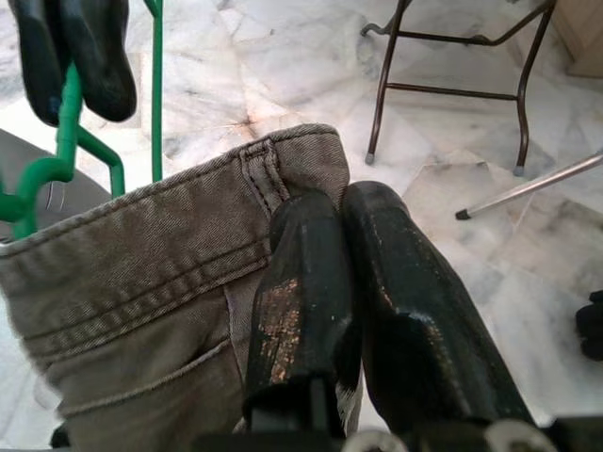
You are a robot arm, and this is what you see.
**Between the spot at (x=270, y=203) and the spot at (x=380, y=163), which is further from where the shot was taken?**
spot at (x=380, y=163)

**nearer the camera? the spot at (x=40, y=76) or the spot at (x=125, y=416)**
spot at (x=125, y=416)

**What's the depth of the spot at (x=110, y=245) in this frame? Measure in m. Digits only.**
0.093

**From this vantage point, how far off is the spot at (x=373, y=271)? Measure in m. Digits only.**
0.063

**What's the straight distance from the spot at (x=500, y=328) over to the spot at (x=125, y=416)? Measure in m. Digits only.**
0.960

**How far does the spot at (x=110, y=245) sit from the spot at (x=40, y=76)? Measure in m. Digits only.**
0.101

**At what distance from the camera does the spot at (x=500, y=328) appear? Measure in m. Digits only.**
0.884

